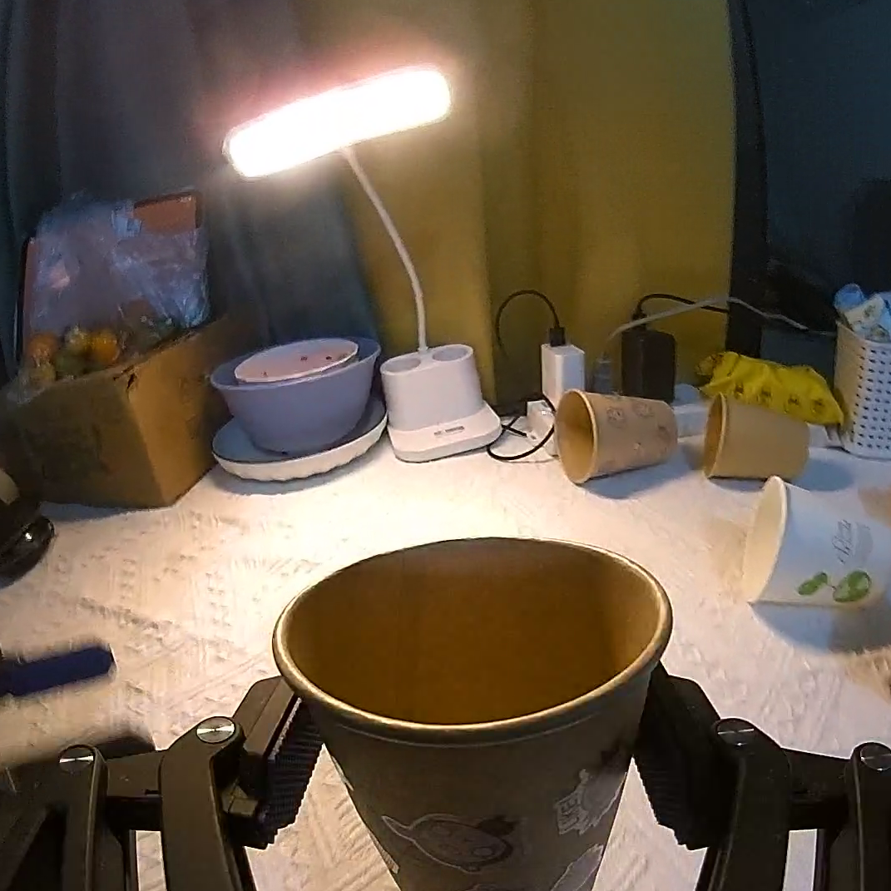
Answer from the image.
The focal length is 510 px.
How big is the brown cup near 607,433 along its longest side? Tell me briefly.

around 9.8 centimetres

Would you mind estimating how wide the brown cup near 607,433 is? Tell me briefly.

Around 5.7 centimetres, I'd say.

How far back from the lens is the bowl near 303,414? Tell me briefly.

Roughly 40.9 centimetres.

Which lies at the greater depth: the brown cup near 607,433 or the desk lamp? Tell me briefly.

Probably the desk lamp.

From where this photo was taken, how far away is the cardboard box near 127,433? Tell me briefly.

It's roughly 35.2 centimetres from the lens.

